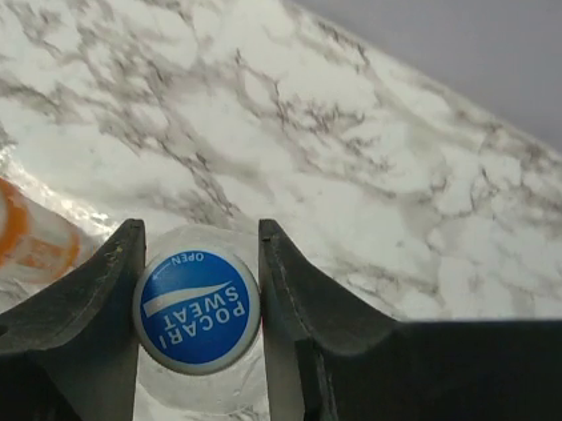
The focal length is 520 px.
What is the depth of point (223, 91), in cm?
53.8
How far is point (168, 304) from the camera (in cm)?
11.9
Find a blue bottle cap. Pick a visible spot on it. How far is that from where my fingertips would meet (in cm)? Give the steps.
Where the fingertips would meet: pixel (203, 232), depth ≈ 14.9 cm
Blue bottle cap: pixel (196, 303), depth ≈ 11.8 cm
Forward = object depth − fingertip depth = 11.8 − 14.9 = -3.1 cm
Right of the fingertips ≈ 0.0 cm
Down from the fingertips ≈ 1.2 cm
Straight-line distance = √(forward² + right² + down²) = √((-3.1)² + 0.0² + 1.2²) = 3.3 cm
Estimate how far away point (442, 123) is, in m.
0.535
